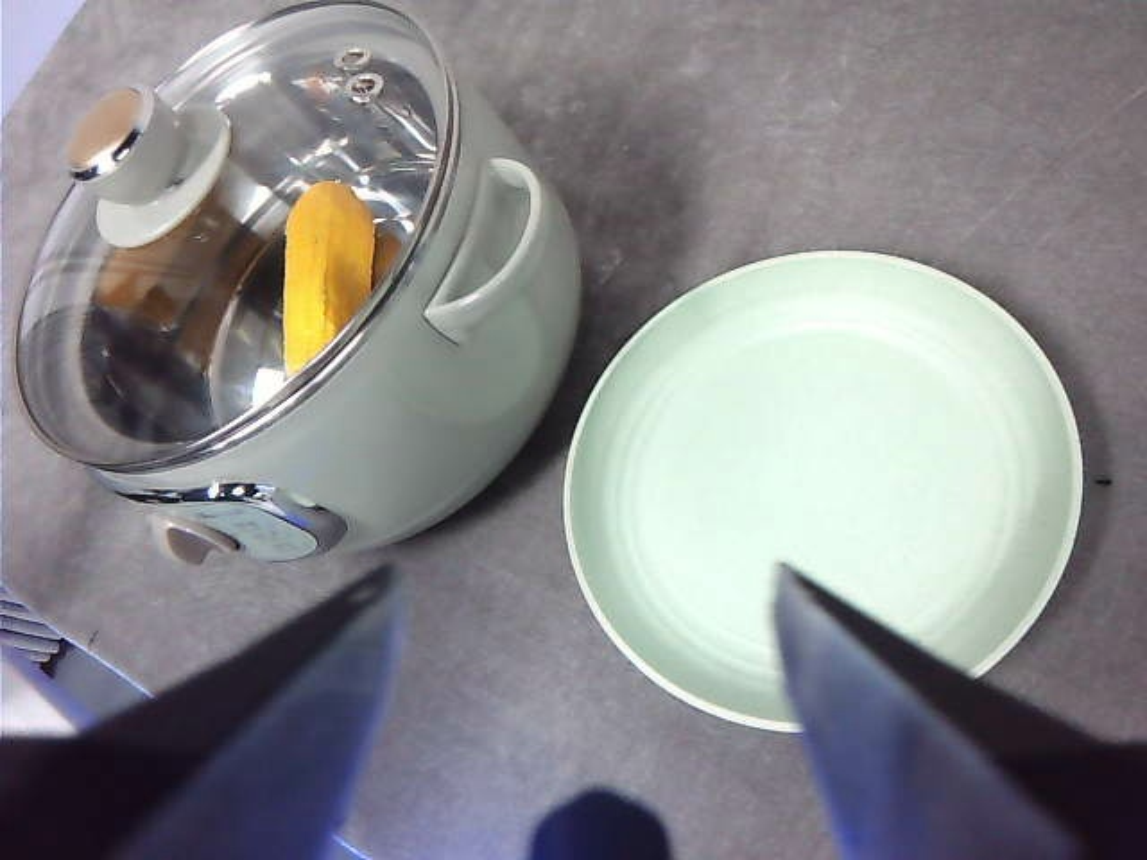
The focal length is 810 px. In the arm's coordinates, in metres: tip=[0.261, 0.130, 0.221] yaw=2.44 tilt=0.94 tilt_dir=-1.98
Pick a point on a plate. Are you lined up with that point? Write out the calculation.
Plate: pixel (825, 473)
Spot straight below the gripper: (788, 758)
Error right in the image ≈ 0.030 m
Error up in the image ≈ 0.108 m
Image right, in the arm's axes = (cos(yaw), sin(yaw)) = (cos(2.44), sin(2.44)) = (-0.764, 0.645)
Image up, in the arm's axes = (-sin(yaw), cos(yaw)) = (-0.645, -0.764)
Move = error right × image right + error up × image up = 0.030 × (-0.764, 0.645) + 0.108 × (-0.645, -0.764) = (-0.093, -0.063) m
New position = tip + move = (0.261, 0.130) + (-0.093, -0.063) = (0.168, 0.067) m
Distance to move = √((-0.093)² + (-0.063)²) = 0.112 m
Lined up (within 0.02 m)? 0.112 ≥ 0.02, so no
